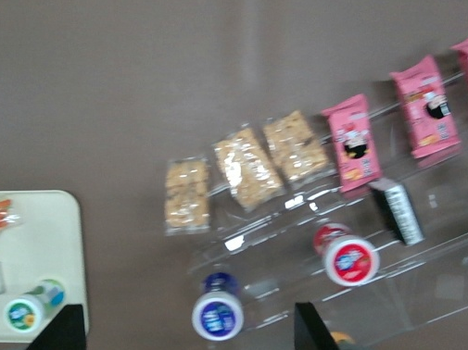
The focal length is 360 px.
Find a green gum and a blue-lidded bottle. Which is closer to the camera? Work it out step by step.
Green gum: pixel (26, 314), depth ≈ 52.1 cm
Blue-lidded bottle: pixel (217, 314), depth ≈ 40.8 cm
Depths: 40.8 < 52.1
Closer to the camera: blue-lidded bottle
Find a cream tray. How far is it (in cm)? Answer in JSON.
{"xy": [26, 238], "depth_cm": 59.5}
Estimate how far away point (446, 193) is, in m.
0.54
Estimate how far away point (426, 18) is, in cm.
50.8
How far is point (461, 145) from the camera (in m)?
0.53
